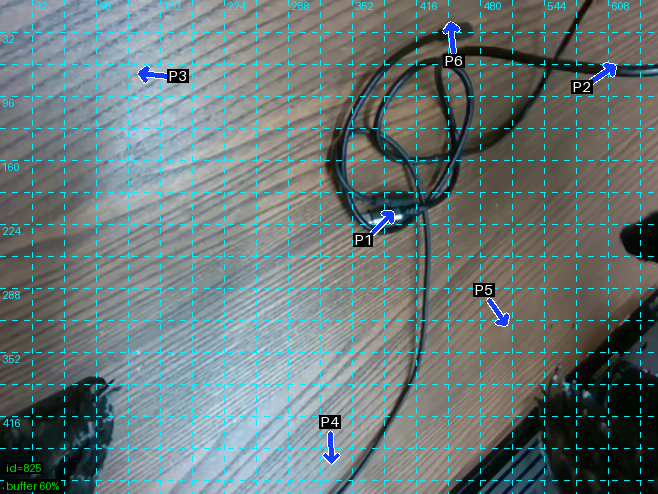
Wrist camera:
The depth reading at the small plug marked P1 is 31.0 centimetres.
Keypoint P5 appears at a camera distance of 40.0 centimetres.
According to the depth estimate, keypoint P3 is 22.6 centimetres from the camera.
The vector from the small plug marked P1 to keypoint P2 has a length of 25.9 centimetres.
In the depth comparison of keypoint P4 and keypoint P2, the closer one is keypoint P4.
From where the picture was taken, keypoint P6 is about 30.8 centimetres away.
